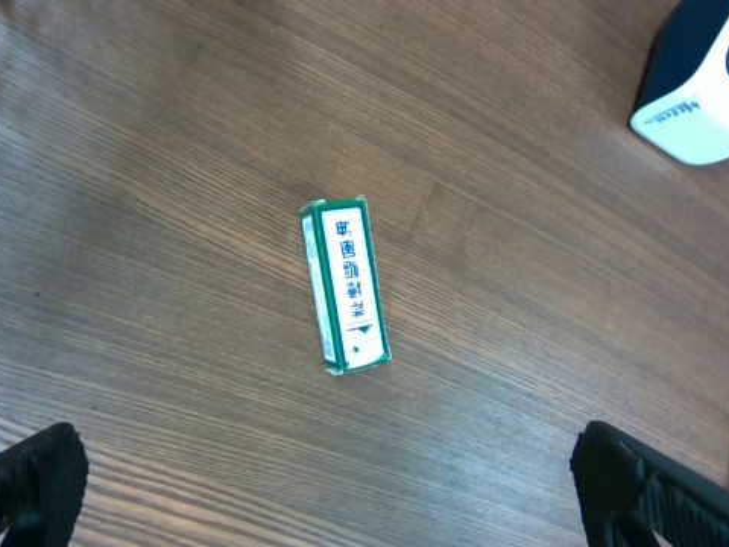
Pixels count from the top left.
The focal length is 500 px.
1. please estimate depth for the white printed label located at (350, 257)
Give it in inches.
about 10.7 inches
2. State the lateral offset of the white printed label located at (350, 257) with respect to the gripper tips. Give it in inches.
right: 0.4 inches
3. how far in front of the tool tip is the green box located at (336, 225), along the approach
Give it in inches.
about 7.3 inches
